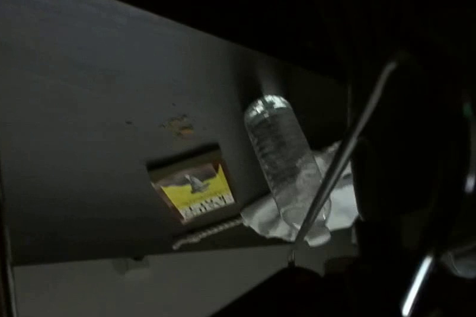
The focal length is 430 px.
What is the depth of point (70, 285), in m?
1.08
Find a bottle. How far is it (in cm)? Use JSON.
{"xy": [277, 137], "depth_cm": 51.1}
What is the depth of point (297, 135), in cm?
51.9
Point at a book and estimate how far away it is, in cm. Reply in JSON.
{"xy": [189, 183], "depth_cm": 62.1}
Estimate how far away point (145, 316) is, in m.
1.15
